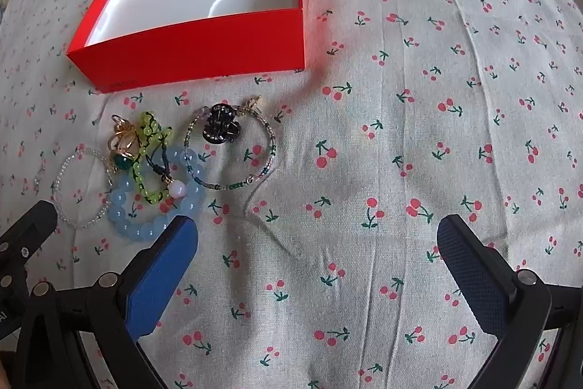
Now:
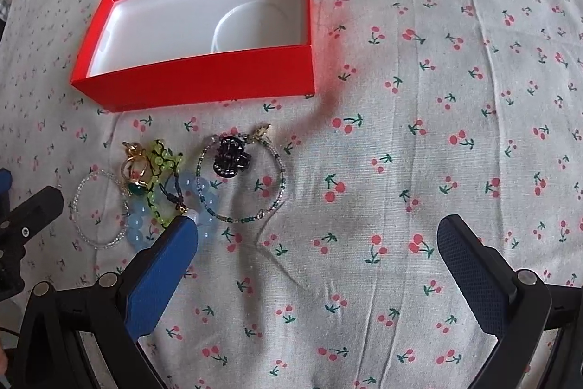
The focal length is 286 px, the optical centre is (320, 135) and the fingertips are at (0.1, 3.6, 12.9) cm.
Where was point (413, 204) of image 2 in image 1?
[407, 169]
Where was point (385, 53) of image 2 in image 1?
[371, 32]
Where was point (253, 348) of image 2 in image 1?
[240, 332]
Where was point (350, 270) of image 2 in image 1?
[346, 236]
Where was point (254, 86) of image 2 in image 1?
[246, 59]
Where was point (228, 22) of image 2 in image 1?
[223, 2]
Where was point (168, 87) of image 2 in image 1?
[162, 58]
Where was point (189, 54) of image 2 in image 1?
[185, 21]
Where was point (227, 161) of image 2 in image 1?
[217, 128]
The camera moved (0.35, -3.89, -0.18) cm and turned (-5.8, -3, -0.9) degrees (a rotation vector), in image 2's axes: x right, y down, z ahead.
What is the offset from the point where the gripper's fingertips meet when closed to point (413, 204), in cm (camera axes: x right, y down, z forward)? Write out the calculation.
Same point in image 1: (407, 169)
Lens distortion: small
Corrected for the turn = (407, 169) rotated by (5.8, 3, 0.9) degrees = (423, 142)
Parallax in y = 142 - 204 = -62 px
Pixels from centre = 142 - 135 = 7 px
Depth = (focal length * move down - pixels from centre * move ahead) / parallax = (286 * (-3.89) - 7 * (-0.18)) / (-62) = (-1112.54 - (-1.26)) / (-62) = -1111.28 / (-62) = 17.9 cm
Right of the camera ≈ 6.1 cm
Down from the camera ≈ 4.6 cm
From the fingertips = (right, down, depth) - fingertips = (6.1, 4.6, 17.9) - (0.1, 3.6, 12.9) = (6.0, 1.0, 5.0) cm
Between the fingers? no
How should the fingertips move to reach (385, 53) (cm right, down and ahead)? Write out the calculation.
Same point in image 1: (371, 32)
Lens distortion: small
Corrected for the turn = (371, 32) rotated by (5.8, 3, 0.9) degrees = (391, -2)
Parallax in y = -2 - 53 = -55 px
Pixels from centre = -2 - 135 = -137 px
Depth = (focal length * move down - pixels from centre * move ahead) / parallax = (286 * (-3.89) - (-137) * (-0.18)) / (-55) = (-1112.54 - 24.66) / (-55) = -1137.2 / (-55) = 20.7 cm
Right of the camera ≈ 4.9 cm
Down from the camera ≈ -6.3 cm
From the fingertips = (right, down, depth) - fingertips = (4.9, -6.3, 20.7) - (0.1, 3.6, 12.9) = (4.8, -9.9, 7.8) cm
Between the fingers? no
